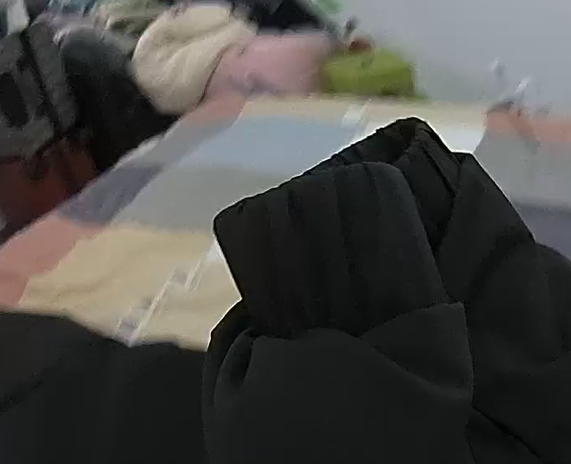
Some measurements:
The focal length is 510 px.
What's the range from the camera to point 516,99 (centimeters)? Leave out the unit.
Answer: 151.9
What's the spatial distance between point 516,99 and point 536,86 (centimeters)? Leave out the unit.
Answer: 8.3
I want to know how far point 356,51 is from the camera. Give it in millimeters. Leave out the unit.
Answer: 1644
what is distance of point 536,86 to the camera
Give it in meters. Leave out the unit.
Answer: 1.460
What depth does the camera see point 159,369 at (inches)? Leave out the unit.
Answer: 13.3
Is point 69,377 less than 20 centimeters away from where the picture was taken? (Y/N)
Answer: N
